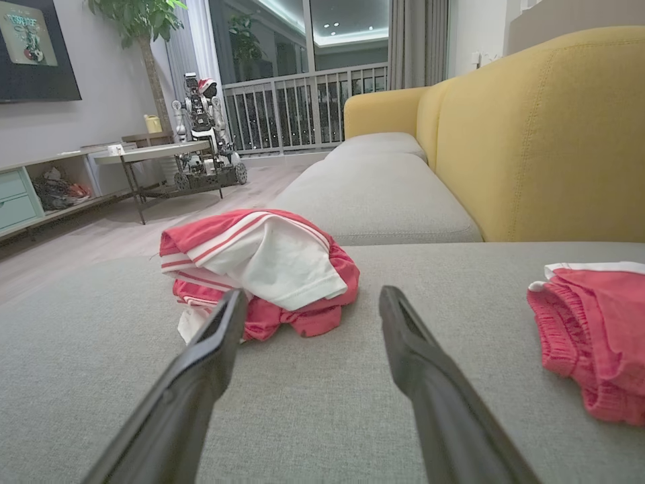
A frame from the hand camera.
Guess how far the spot at pixel (x=281, y=40) is from the lens.
=> Approximately 400.5 cm.
Given the spot at pixel (x=343, y=309) and the spot at pixel (x=351, y=144), return the one farther from the camera.
=> The spot at pixel (x=351, y=144).
how far away is the spot at pixel (x=545, y=101) from the camera in this shot
=> Approximately 57.4 cm.
Given 10 cm, is the spot at pixel (x=136, y=335) nearer the camera than that? Yes or no?
=> No.
